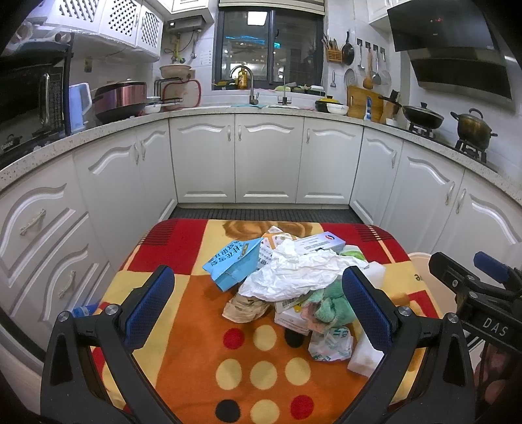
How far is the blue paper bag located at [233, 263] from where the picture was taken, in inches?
About 8.5 inches
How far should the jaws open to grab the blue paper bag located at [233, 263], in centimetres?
About 7.1 centimetres
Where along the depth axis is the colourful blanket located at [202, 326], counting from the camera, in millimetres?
About 232 millimetres
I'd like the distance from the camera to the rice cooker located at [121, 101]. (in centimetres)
About 74.2 centimetres
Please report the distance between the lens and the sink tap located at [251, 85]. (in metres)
About 1.454 metres
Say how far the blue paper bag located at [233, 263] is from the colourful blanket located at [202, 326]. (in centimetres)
About 10.9 centimetres
